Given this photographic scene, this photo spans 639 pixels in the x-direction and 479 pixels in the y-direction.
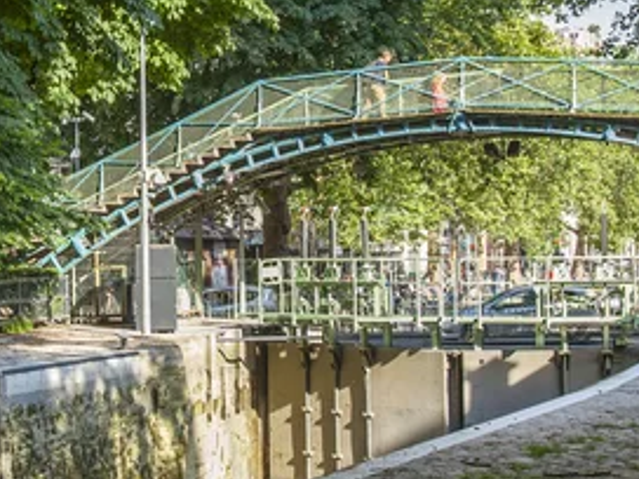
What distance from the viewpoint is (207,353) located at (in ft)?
77.0

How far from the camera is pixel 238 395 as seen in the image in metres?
26.1

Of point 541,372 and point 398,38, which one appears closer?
point 541,372

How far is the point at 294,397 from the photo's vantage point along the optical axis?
1113 inches

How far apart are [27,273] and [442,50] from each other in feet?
49.4

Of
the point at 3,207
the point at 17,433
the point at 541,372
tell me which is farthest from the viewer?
the point at 541,372

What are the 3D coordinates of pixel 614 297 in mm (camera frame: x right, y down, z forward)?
(5518, 1077, 27128)

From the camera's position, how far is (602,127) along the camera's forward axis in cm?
2843

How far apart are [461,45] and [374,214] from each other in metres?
5.44

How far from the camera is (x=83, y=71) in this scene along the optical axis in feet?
88.8

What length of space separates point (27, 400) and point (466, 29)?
78.3 feet

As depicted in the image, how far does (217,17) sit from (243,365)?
7361mm

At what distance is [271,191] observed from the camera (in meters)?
35.8

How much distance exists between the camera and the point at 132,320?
96.4 ft

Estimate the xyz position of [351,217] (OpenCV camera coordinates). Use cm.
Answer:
(91, -64, 4124)

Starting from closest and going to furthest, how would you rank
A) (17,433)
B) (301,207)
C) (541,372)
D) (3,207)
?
(17,433), (3,207), (541,372), (301,207)

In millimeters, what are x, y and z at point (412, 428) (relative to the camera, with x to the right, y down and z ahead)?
(1792, 3659, 27898)

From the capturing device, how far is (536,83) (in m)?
28.5

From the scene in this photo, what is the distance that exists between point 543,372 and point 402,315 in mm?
3185

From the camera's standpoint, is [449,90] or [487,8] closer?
[449,90]

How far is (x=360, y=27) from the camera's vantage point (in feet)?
110

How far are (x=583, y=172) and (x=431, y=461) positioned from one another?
136ft
